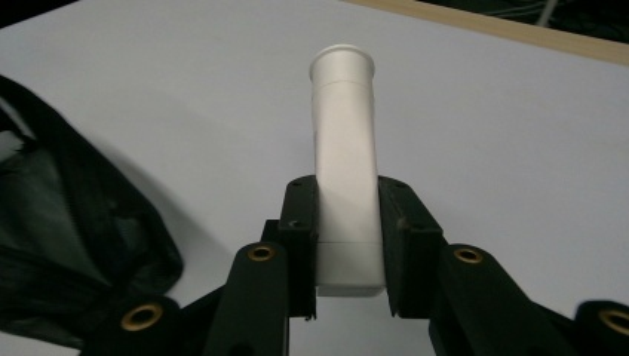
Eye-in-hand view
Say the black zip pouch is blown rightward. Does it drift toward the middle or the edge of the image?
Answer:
The middle
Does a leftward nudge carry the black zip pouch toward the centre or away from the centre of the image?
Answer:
Away from the centre
